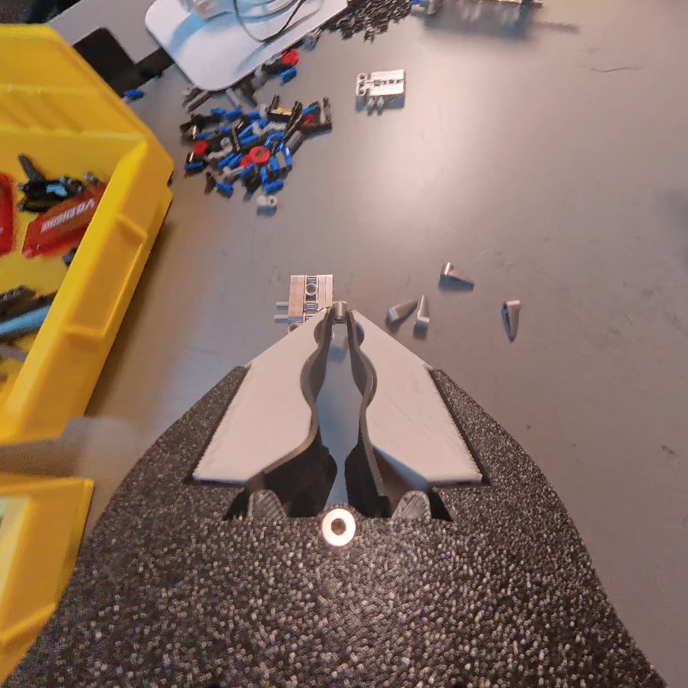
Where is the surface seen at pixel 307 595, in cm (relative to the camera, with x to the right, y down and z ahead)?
(-0.6, 3.8, 4.4)

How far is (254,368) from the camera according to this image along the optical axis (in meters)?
0.096

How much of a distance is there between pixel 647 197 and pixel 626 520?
200 mm

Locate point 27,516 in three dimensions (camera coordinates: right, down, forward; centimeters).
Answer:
(-15.2, 8.3, 13.9)

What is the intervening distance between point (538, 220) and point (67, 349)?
0.307 m

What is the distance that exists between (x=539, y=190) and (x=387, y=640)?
25.5cm

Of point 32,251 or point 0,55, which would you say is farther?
point 32,251

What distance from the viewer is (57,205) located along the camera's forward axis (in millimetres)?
235

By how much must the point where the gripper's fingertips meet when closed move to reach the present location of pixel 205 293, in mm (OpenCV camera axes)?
(-104, -23, 64)

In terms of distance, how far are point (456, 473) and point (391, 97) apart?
285mm

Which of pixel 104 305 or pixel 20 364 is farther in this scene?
pixel 20 364

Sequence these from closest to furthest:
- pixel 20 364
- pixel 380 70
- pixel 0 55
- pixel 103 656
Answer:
pixel 103 656 < pixel 0 55 < pixel 20 364 < pixel 380 70

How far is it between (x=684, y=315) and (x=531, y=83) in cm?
20.0

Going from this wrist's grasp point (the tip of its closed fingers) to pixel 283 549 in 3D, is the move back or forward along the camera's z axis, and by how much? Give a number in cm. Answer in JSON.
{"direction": "back", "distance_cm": 10.4}

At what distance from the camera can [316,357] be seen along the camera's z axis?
0.102 metres

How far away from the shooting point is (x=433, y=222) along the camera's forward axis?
20.6 cm

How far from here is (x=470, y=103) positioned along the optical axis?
0.743ft

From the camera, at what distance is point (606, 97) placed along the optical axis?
0.212 m

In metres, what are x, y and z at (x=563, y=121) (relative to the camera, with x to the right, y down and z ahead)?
(0.161, -0.163, 0.212)

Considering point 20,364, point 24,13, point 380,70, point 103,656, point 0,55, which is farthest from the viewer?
point 24,13

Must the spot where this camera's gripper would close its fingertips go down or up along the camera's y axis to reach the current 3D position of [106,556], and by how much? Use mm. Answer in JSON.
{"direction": "down", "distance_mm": 52}

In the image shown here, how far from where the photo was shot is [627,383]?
0.543ft

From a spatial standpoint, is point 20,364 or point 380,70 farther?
point 380,70

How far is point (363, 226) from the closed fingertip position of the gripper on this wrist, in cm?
9.5

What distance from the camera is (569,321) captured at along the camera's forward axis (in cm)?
17.8

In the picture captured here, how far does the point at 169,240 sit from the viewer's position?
0.763 ft
